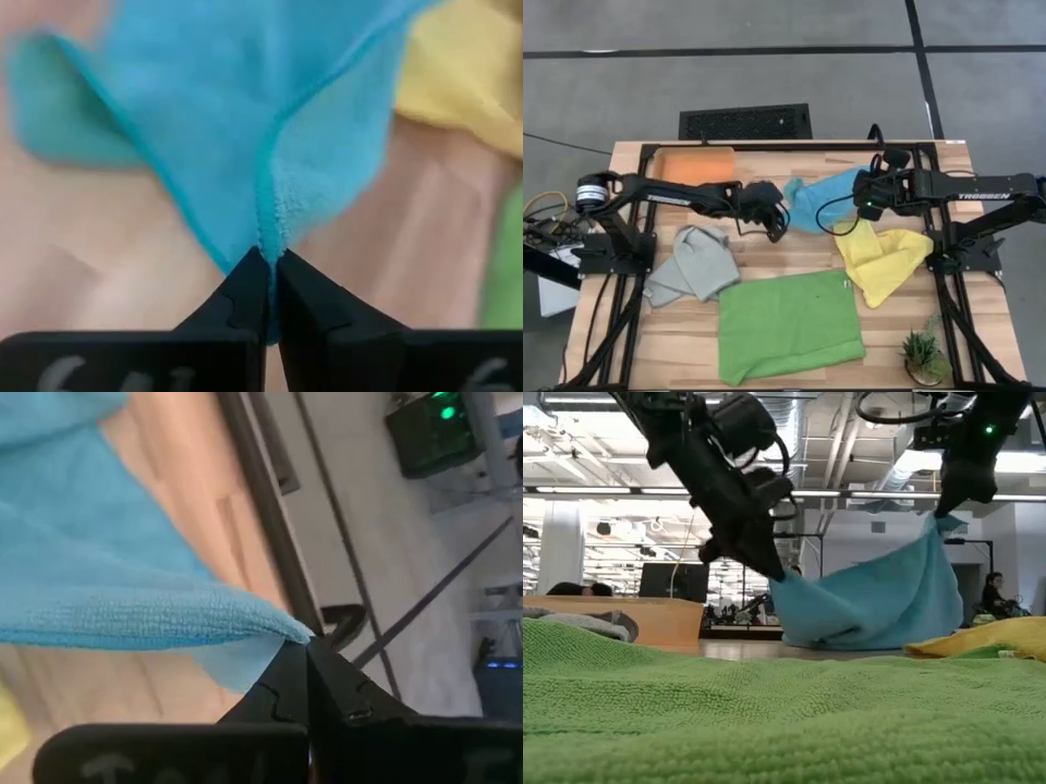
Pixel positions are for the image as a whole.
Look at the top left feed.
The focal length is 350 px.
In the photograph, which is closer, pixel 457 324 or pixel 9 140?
pixel 9 140

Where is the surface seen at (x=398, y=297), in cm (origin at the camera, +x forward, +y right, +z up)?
(21.4, 8.0, -6.0)

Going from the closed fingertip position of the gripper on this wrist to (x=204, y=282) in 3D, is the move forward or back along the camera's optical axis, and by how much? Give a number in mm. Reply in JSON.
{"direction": "forward", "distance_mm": 77}

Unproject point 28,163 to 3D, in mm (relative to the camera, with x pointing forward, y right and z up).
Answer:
(181, -127, 17)

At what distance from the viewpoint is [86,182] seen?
0.611 ft

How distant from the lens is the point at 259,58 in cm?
22.0

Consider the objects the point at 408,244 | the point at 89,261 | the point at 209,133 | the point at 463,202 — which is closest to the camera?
the point at 89,261

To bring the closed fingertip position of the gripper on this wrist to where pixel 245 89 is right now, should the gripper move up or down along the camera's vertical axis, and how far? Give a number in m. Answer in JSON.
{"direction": "up", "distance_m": 0.084}

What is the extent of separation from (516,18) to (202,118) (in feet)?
0.969

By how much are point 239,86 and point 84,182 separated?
10.6 cm

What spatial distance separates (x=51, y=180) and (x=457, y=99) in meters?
0.271

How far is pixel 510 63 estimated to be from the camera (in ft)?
0.961

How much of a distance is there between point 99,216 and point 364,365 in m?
0.170

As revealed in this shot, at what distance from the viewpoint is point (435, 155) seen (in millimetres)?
255

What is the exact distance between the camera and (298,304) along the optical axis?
72mm

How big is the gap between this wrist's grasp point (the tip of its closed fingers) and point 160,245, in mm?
95

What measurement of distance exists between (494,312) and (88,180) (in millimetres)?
255

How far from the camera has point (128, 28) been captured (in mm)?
219

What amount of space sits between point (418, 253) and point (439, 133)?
0.093 meters

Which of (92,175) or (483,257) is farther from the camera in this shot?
(483,257)

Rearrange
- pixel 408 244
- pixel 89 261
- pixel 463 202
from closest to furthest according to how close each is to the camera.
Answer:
1. pixel 89 261
2. pixel 408 244
3. pixel 463 202

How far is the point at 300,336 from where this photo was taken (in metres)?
0.072

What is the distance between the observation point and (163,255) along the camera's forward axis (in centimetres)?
18.5

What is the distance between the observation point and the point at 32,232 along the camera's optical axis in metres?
0.171

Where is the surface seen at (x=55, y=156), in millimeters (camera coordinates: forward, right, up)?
(186, -114, 22)

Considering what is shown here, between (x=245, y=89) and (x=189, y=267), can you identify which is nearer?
(x=189, y=267)

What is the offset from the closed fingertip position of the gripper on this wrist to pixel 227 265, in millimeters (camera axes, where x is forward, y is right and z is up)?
(80, -20, -18)
